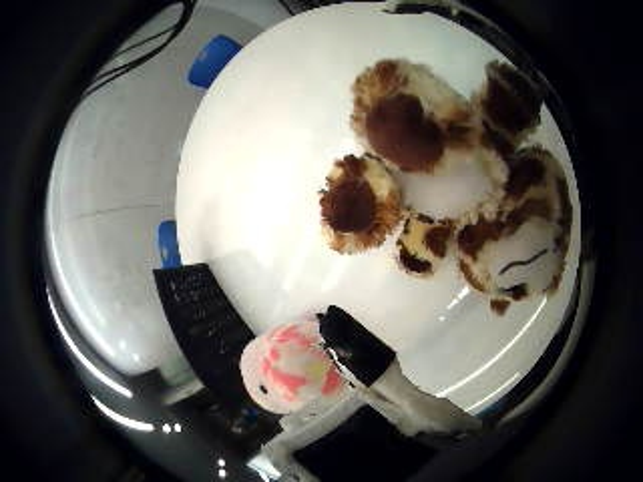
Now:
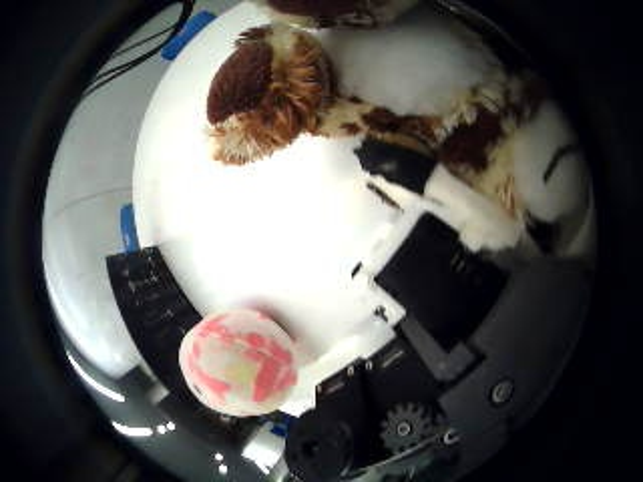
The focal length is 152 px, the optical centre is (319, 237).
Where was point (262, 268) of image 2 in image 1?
[327, 287]
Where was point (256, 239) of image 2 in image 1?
[325, 265]
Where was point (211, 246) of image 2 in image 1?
[277, 268]
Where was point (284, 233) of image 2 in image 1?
[350, 261]
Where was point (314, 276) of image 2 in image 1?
[372, 293]
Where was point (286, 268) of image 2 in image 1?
[349, 287]
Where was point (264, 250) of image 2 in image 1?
[331, 273]
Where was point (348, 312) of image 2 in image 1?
[397, 320]
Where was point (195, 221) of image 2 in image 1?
[261, 247]
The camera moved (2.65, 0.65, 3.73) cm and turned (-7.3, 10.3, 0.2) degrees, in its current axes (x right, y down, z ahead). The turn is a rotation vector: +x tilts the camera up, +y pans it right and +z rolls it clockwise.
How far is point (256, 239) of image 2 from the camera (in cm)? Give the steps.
Match in image 1: (325, 265)
Lens distortion: small
Without the rotation = (325, 265) rotated by (7.3, -10.3, -0.2) degrees = (298, 245)
Parallax in x = 298 − 256 = 42 px
Pixels from centre = 298 − 319 = -21 px
Depth = (focal length × move right − pixels from centre × move ahead) ÷ parallax = (152 × 2.65 − (-21) × 3.73) ÷ 42 = (402.8 − (-78.33)) ÷ 42 = 481.13 ÷ 42 = 11.5 cm
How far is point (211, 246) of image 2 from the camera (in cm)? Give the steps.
Match in image 1: (277, 268)
Lens distortion: too large to triangulate
Depth ≈ 13.3 cm
